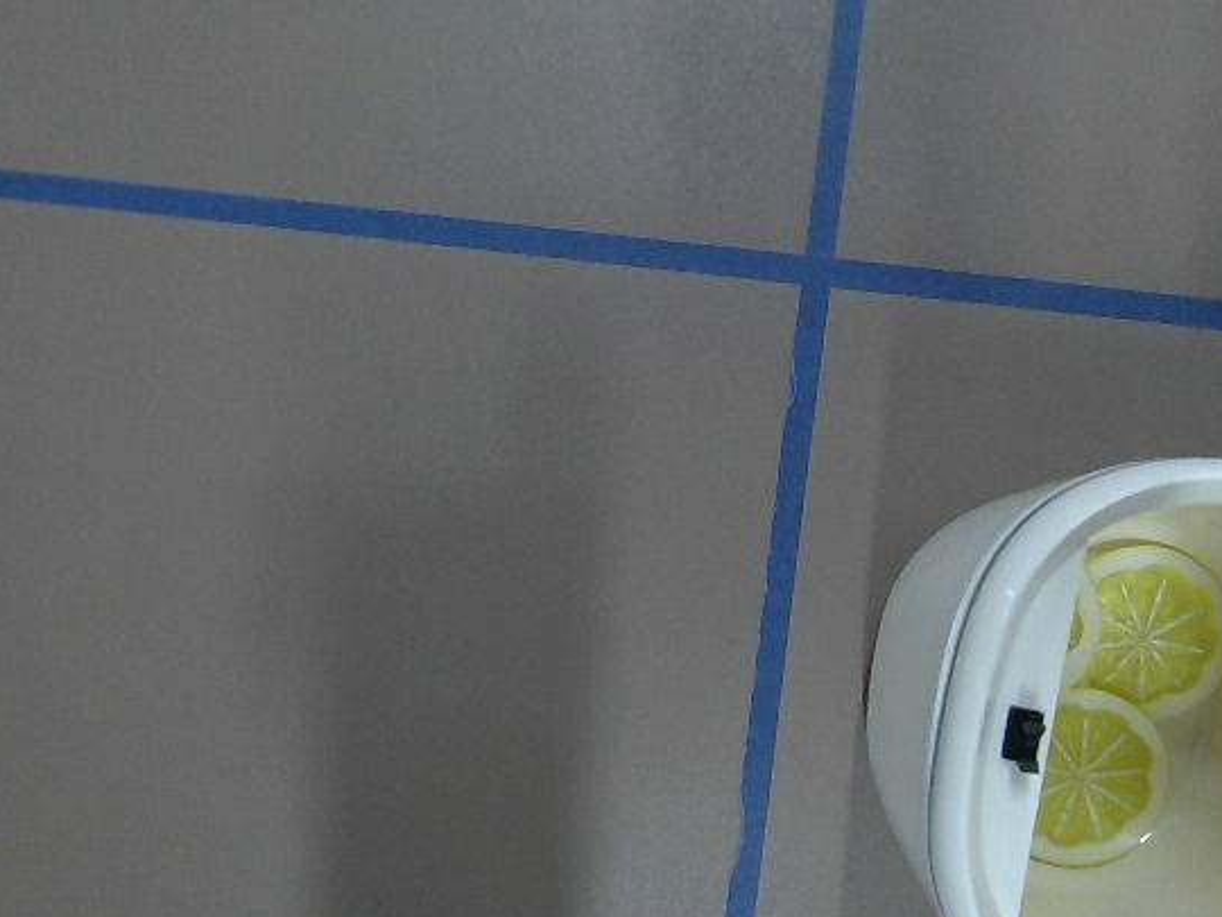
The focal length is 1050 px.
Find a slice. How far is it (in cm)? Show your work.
Pixel: (1103, 793)
Edge pixels: (1089, 867), (1121, 700)
Apparent size = √((1121 - 1089)² + (867 - 700)²) = 170 px
Physical size ≈ 5.6 cm
Distance = focal length × physical size / apparent size = 1050 × 5.6 / 170 = 34.6 cm
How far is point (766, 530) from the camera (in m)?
0.36
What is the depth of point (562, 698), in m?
0.36
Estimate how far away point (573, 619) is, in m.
0.36
